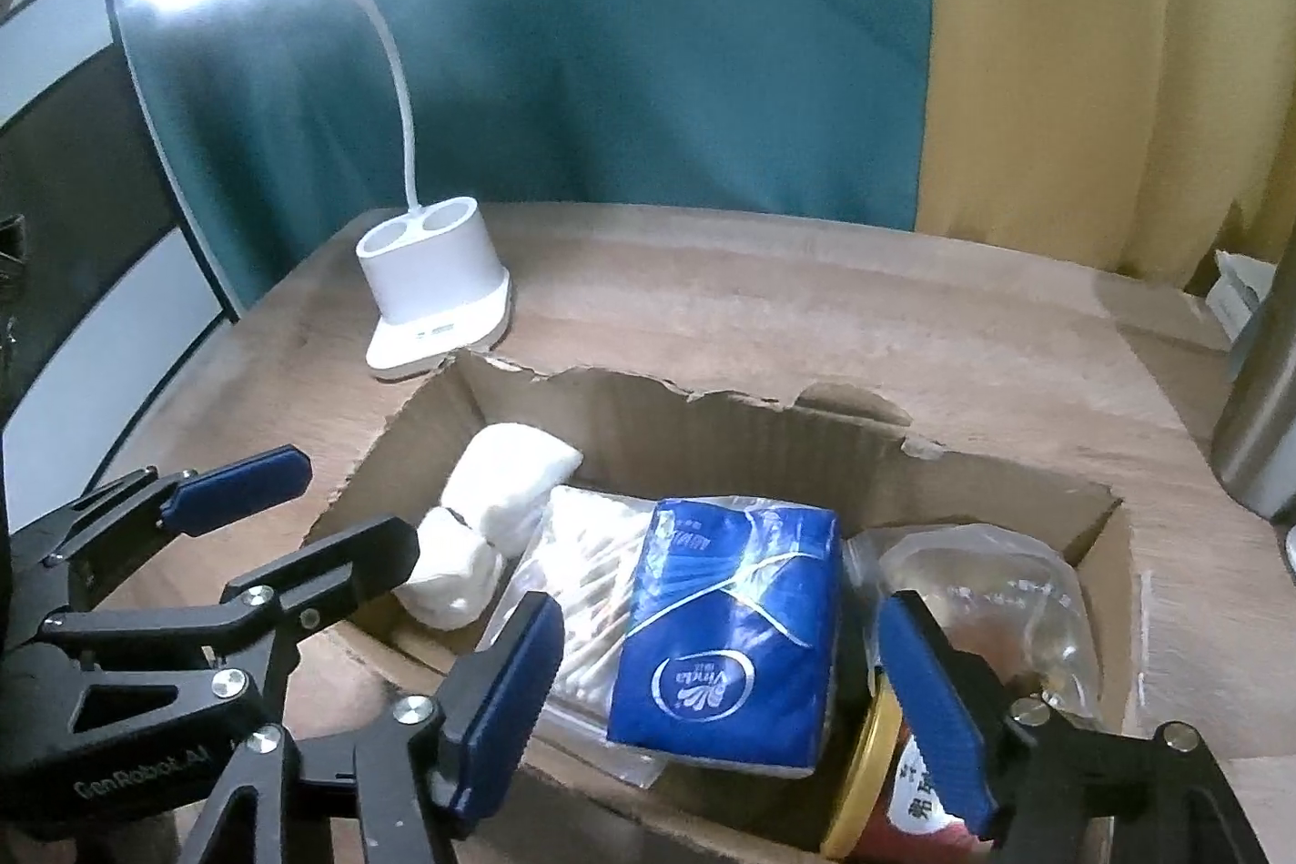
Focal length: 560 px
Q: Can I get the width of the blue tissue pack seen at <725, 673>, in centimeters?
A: The blue tissue pack seen at <725, 673>: about 5.6 cm.
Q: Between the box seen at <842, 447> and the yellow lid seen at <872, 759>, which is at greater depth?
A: Farther: the box
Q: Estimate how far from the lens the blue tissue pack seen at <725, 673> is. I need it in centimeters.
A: 13.5 cm, roughly.
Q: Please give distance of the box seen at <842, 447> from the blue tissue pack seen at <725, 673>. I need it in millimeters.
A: Around 78 mm, point to point.
